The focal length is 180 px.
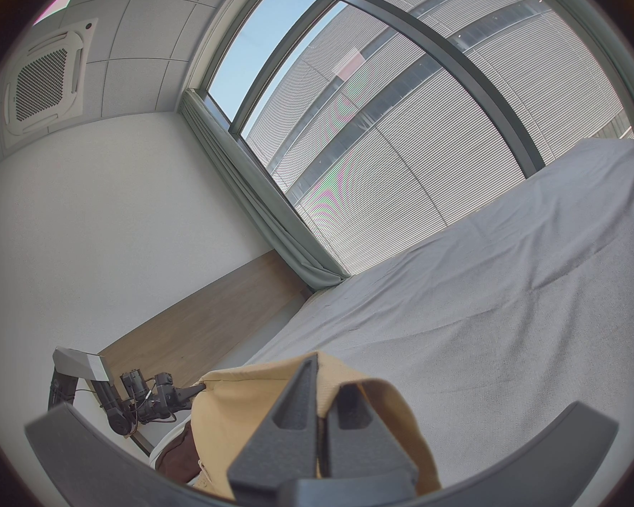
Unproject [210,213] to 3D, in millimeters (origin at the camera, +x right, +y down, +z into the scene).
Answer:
(-819, -309, 1296)

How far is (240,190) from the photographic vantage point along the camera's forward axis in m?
1.39

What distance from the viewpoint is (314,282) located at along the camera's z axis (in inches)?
51.22

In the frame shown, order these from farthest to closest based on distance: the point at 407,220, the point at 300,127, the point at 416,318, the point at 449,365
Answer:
1. the point at 300,127
2. the point at 407,220
3. the point at 416,318
4. the point at 449,365

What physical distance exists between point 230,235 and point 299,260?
1.855 ft

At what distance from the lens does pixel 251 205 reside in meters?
1.38

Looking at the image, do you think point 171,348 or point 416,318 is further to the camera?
point 171,348

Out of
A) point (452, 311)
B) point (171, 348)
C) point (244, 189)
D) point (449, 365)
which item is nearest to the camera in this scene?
point (449, 365)

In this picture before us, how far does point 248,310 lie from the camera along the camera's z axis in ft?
3.58

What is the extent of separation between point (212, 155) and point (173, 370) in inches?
64.69

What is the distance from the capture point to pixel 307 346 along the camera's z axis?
63.1 centimetres

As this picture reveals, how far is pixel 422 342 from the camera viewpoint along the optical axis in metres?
0.31

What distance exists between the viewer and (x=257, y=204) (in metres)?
1.34

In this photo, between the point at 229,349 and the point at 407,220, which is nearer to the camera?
the point at 229,349

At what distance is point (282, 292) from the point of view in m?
1.31

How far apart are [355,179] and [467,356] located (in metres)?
1.08

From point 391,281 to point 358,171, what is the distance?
28.05 inches

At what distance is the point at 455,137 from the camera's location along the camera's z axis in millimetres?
739

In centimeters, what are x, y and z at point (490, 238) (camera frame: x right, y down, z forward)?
(51.7, -4.9, 42.3)

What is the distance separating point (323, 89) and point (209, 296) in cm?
148.3

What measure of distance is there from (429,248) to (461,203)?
406mm

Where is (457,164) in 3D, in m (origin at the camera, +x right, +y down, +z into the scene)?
(0.742, -0.478, 0.779)

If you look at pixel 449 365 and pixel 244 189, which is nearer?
pixel 449 365
